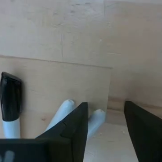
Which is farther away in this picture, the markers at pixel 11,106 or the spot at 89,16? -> The markers at pixel 11,106
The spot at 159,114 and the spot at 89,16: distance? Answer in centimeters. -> Approximately 9 cm
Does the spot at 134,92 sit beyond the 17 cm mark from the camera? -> No
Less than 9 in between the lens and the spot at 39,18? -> Yes
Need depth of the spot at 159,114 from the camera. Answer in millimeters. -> Approximately 103 mm
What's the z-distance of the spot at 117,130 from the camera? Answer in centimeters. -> Approximately 11 cm
